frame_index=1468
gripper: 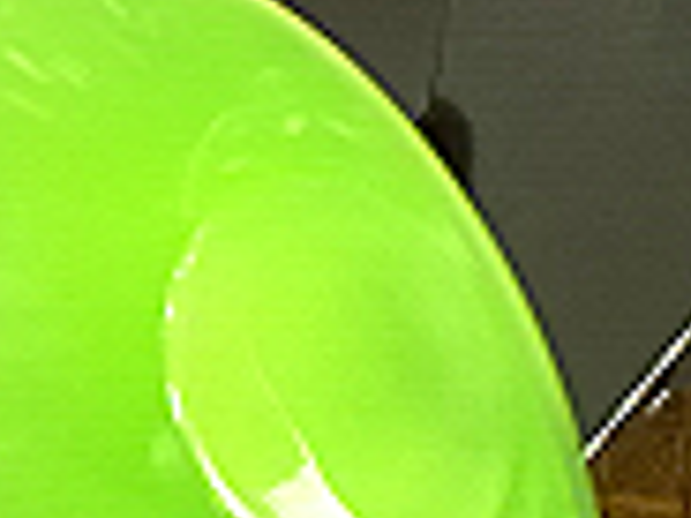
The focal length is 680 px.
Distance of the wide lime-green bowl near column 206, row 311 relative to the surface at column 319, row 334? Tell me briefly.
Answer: 1.3 in
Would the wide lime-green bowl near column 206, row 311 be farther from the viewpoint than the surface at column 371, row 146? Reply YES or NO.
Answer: YES.
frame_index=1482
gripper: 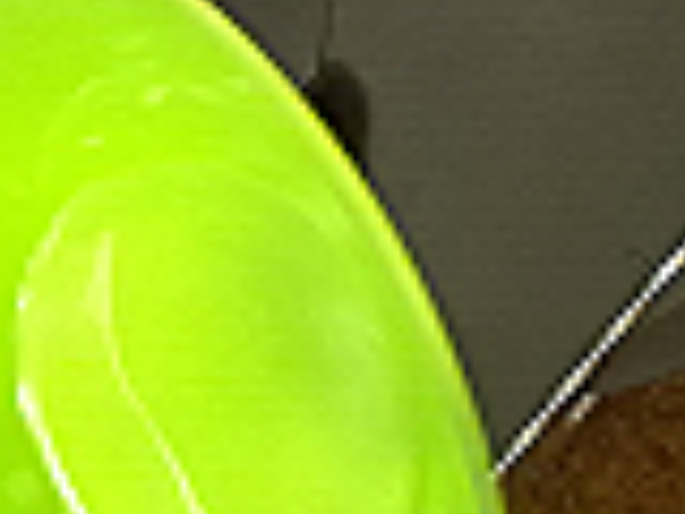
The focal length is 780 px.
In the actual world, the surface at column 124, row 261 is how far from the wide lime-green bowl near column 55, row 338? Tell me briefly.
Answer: My estimate is 1.0 in.
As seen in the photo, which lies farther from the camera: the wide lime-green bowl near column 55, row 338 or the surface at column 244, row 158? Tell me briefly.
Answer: The wide lime-green bowl near column 55, row 338 is the more distant one.
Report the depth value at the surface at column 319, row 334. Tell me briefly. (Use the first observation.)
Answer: 6.5 in, roughly.
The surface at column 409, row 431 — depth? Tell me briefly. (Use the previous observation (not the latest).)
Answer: Around 6.1 in.
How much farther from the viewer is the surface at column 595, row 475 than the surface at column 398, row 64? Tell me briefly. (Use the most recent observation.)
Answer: About 9.2 in further away.
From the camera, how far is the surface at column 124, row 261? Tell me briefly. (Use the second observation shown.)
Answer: Around 6.7 in.
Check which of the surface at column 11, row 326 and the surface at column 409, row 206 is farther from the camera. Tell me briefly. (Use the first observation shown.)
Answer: My answer is the surface at column 11, row 326.
